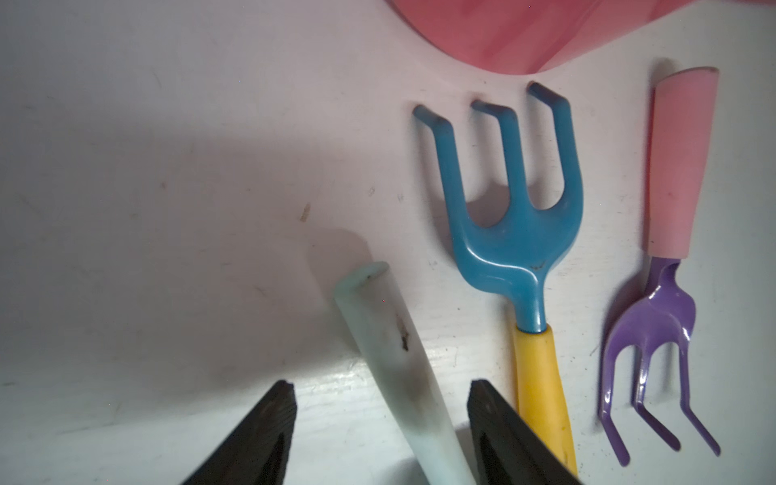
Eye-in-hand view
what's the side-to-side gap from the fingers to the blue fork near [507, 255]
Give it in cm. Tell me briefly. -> Taken left-right from the claw, the blue fork near [507, 255] is located 5.5 centimeters right.
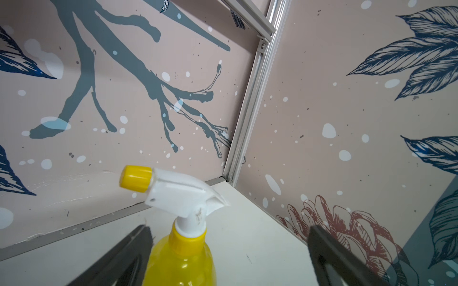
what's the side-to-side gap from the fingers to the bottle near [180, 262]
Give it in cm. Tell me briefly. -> Taken left-right from the claw, the bottle near [180, 262] is located 4.1 centimeters left.
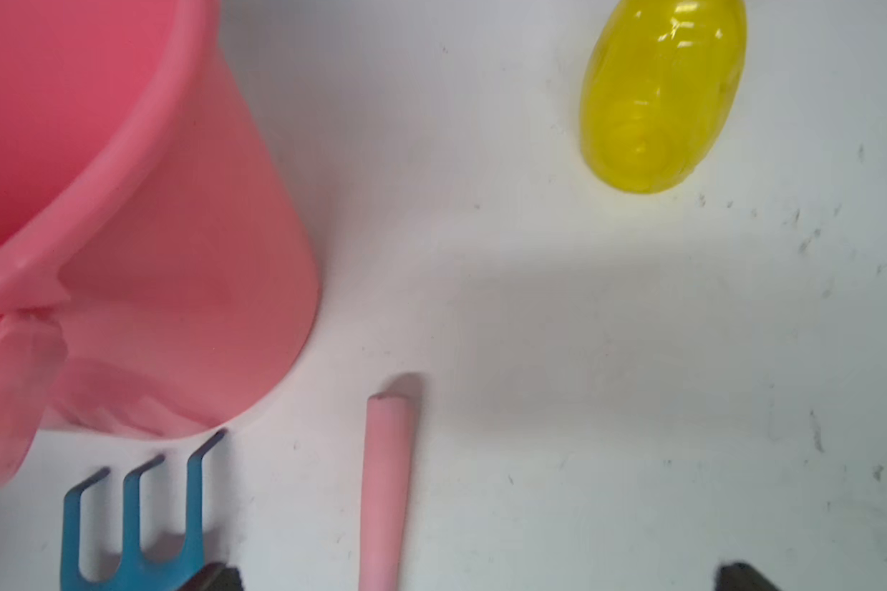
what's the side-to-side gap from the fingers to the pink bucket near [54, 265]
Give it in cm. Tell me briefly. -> Taken left-right from the claw, the pink bucket near [54, 265] is located 10.7 centimeters left.
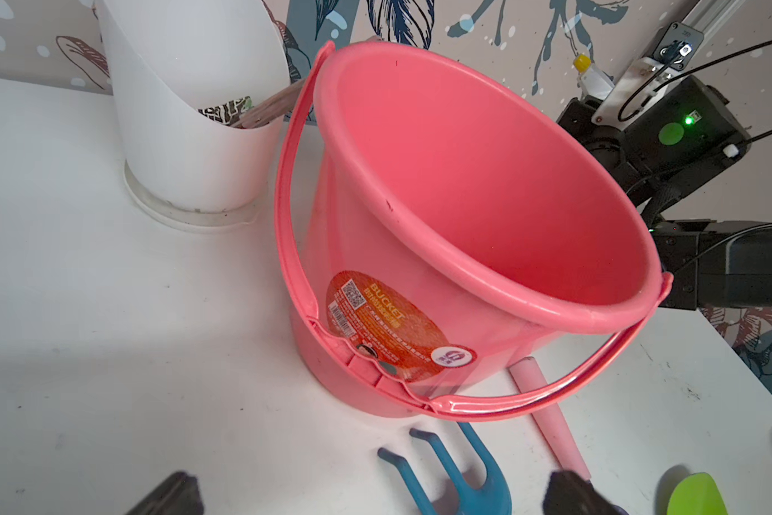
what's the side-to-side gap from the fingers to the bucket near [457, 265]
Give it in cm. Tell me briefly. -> Taken left-right from the claw, the bucket near [457, 265] is located 3.1 centimeters right.
